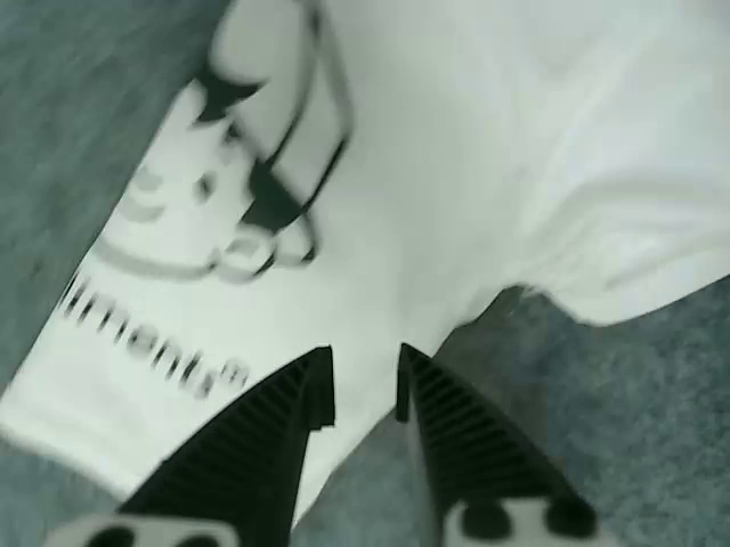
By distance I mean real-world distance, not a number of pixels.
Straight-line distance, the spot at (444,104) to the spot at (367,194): 1.8 inches.
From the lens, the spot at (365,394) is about 9.0 inches away.
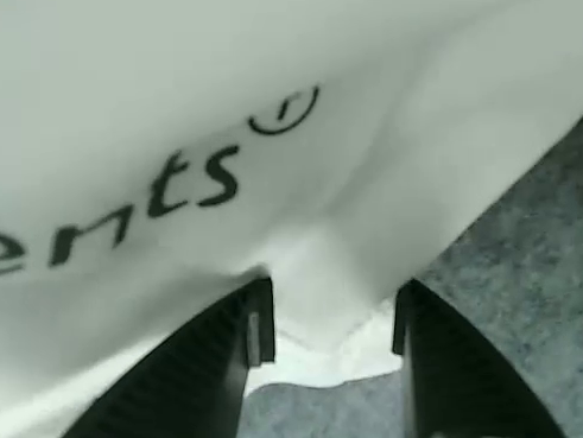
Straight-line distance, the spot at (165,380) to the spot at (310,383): 2.3 inches.
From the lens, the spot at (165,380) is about 3.8 inches away.
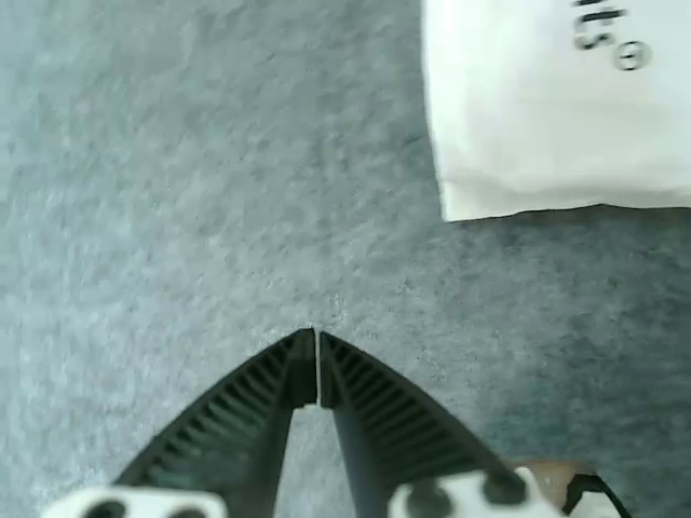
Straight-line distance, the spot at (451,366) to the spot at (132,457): 7.1 inches.
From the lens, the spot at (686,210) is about 8.2 inches away.
